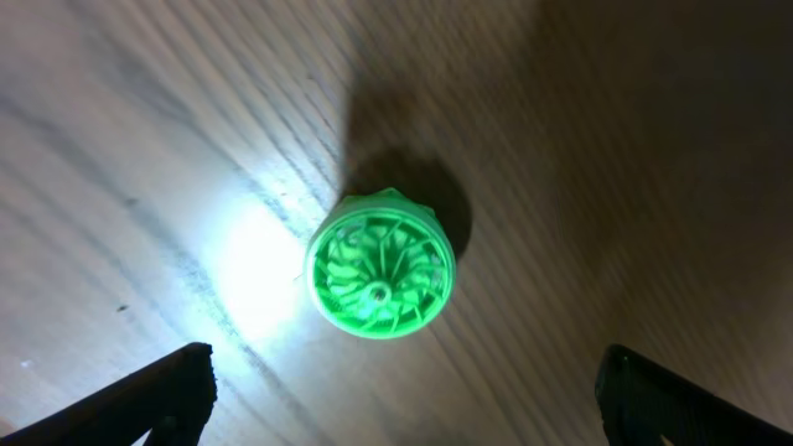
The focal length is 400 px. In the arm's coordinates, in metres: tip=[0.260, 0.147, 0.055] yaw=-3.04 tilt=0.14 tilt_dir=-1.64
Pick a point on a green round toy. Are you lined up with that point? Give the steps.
Green round toy: pixel (381, 266)
Going straight down, the gripper lands at: (393, 285)
Gap right in the picture ~ -0.004 m
Gap up in the picture ~ 0.005 m
Picture right, in the arm's axes = (cos(yaw), sin(yaw)) = (cos(-3.04), sin(-3.04)) = (-0.995, -0.101)
Picture up, in the arm's axes = (-sin(yaw), cos(yaw)) = (0.101, -0.995)
Move = gap right * picture right + gap up * picture up = -0.004 * (-0.995, -0.101) + 0.005 * (0.101, -0.995) = (0.004, -0.005) m
New position = tip + move = (0.260, 0.147) + (0.004, -0.005) = (0.264, 0.142) m
Length of the move = sqrt(0.004**2 + (-0.005)**2) = 0.006 m
Lined up (within 0.02 m)? 0.006 < 0.02, so yes
